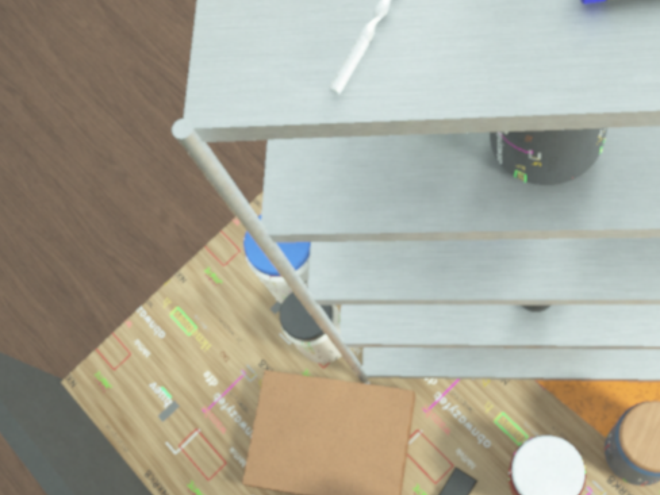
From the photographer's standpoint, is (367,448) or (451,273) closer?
(451,273)

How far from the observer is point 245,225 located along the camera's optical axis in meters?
0.60

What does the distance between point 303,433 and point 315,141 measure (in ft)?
1.67

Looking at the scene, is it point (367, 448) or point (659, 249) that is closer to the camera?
point (659, 249)

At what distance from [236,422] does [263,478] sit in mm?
89

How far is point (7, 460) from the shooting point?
2091 millimetres

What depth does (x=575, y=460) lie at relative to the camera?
2.995ft

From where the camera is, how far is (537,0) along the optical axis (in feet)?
1.54

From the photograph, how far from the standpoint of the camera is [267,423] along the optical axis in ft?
3.52

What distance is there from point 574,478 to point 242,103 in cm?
60.7

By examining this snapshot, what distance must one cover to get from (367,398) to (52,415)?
1.196 ft

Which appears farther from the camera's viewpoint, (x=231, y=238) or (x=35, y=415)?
(x=231, y=238)

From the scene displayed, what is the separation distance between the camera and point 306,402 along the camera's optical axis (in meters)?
1.07

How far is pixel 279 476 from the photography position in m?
1.05

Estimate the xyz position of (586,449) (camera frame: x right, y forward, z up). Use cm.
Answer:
(29.7, 102.5, -23.4)

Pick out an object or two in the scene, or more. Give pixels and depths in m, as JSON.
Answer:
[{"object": "jar", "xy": [649, 442], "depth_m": 0.887}, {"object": "box", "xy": [330, 440], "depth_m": 1.054}]

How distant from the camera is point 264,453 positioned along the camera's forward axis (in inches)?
41.83

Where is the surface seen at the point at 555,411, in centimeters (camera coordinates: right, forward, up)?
(26.6, 104.6, -19.4)
